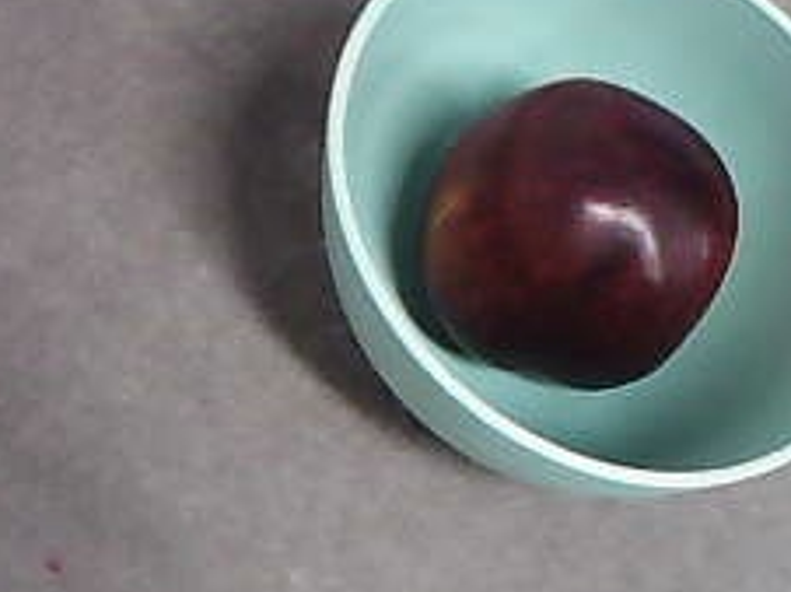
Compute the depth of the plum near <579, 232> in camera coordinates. About 29.5 centimeters from the camera.
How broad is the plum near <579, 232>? 5.9 centimeters or so.
